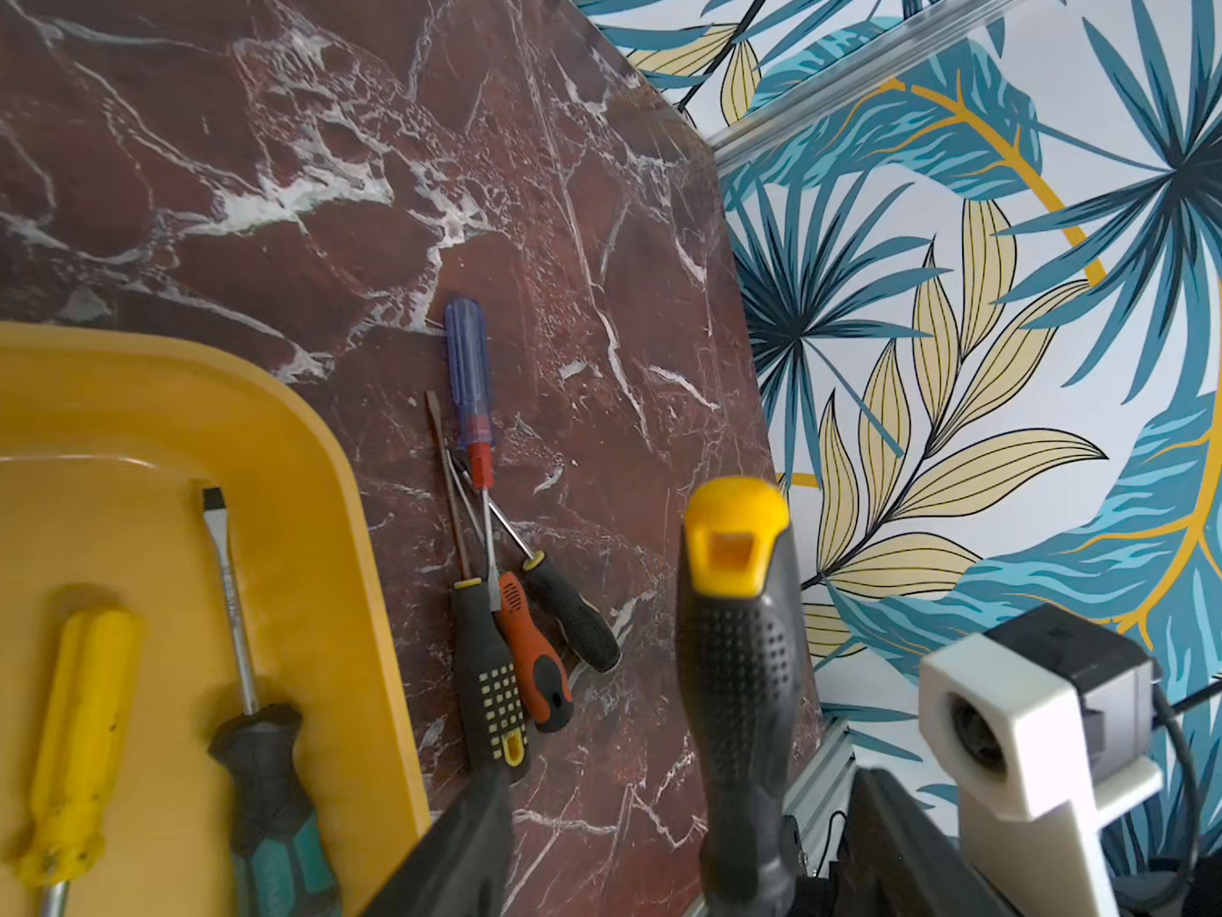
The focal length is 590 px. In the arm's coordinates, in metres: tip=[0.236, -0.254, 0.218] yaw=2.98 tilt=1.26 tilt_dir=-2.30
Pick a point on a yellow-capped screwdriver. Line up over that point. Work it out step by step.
Yellow-capped screwdriver: pixel (80, 749)
Where the gripper would land: (138, 788)
Gap right in the picture ≈ -0.023 m
Gap up in the picture ≈ 0.009 m
Picture right, in the arm's axes = (cos(yaw), sin(yaw)) = (cos(2.98), sin(2.98)) = (-0.987, 0.161)
Picture up, in the arm's axes = (-sin(yaw), cos(yaw)) = (-0.161, -0.987)
Move = gap right * picture right + gap up * picture up = -0.023 * (-0.987, 0.161) + 0.009 * (-0.161, -0.987) = (0.021, -0.013) m
Goal = tip + move = (0.236, -0.254) + (0.021, -0.013) = (0.257, -0.267) m
Distance to move = sqrt(0.021^2 + (-0.013)^2) = 0.025 m
Lined up to begin with (within 0.02 m)? 0.025 >= 0.02, so no
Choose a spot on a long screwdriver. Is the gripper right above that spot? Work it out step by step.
Long screwdriver: pixel (285, 881)
Where the gripper would land: (138, 788)
Gap right in the picture ≈ 0.040 m
Gap up in the picture ≈ -0.026 m
Picture right, in the arm's axes = (cos(yaw), sin(yaw)) = (cos(2.98), sin(2.98)) = (-0.987, 0.161)
Picture up, in the arm's axes = (-sin(yaw), cos(yaw)) = (-0.161, -0.987)
Move = gap right * picture right + gap up * picture up = 0.040 * (-0.987, 0.161) + (-0.026) * (-0.161, -0.987) = (-0.035, 0.032) m
Goal = tip + move = (0.236, -0.254) + (-0.035, 0.032) = (0.201, -0.222) m
Distance to move = sqrt((-0.035)^2 + 0.032^2) = 0.047 m
Lined up (within 0.02 m)? 0.047 >= 0.02, so no
